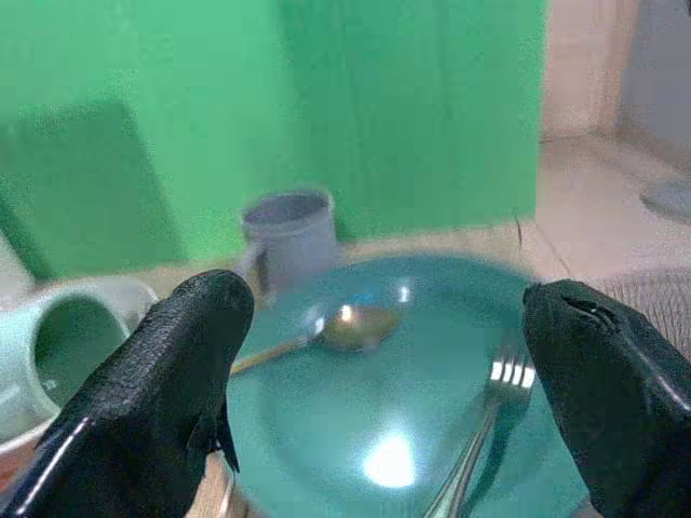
Query: Estimate the distance between the camera and the spot at [361, 270].
A: 37 cm
B: 53 cm
Result: A: 37 cm
Query: Estimate the distance between the camera and the spot at [400, 46].
A: 65 cm
B: 38 cm
Result: B: 38 cm
Query: Estimate the distance between the camera and the spot at [300, 96].
A: 87 cm
B: 40 cm
Result: B: 40 cm
Query: Estimate the distance between the camera and the spot at [315, 366].
A: 31 cm
B: 22 cm
C: 43 cm
D: 15 cm
Result: A: 31 cm
Query: Estimate the distance between the camera and the spot at [296, 343].
A: 15 cm
B: 151 cm
C: 69 cm
D: 32 cm
Result: D: 32 cm
Query: Estimate the distance between the camera and the spot at [314, 137].
A: 42 cm
B: 70 cm
Result: A: 42 cm
Query: How much is the distance from the spot at [300, 96] to the spot at [314, 137]?
A: 1 cm
B: 4 cm
C: 2 cm
D: 8 cm
Result: B: 4 cm
